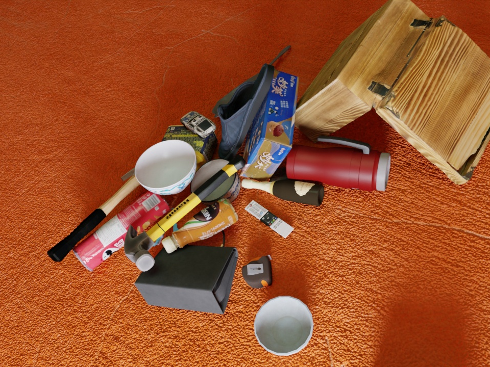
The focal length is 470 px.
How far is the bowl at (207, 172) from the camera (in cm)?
106.9
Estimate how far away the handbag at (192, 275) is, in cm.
97.7
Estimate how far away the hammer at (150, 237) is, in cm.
100.0
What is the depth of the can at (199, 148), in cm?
117.2
